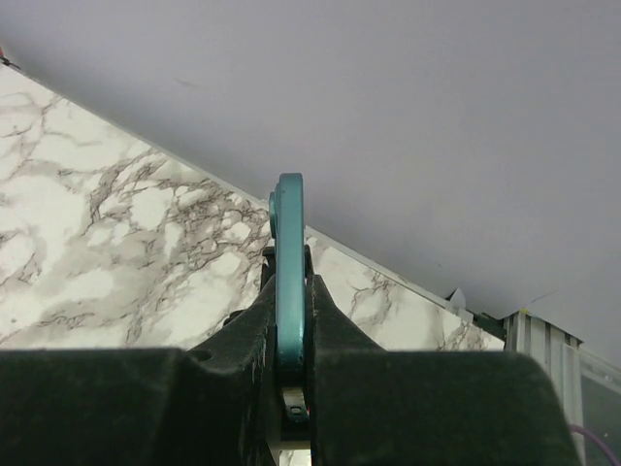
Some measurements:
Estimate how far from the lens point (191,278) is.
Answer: ~0.379m
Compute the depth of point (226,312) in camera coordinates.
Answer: ~0.373m
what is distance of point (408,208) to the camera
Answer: ~0.429m
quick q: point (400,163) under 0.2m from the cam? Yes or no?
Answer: No
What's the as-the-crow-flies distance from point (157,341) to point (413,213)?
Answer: ~0.295m
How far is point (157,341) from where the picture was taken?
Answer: ~0.339m
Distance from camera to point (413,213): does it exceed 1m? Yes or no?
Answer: No
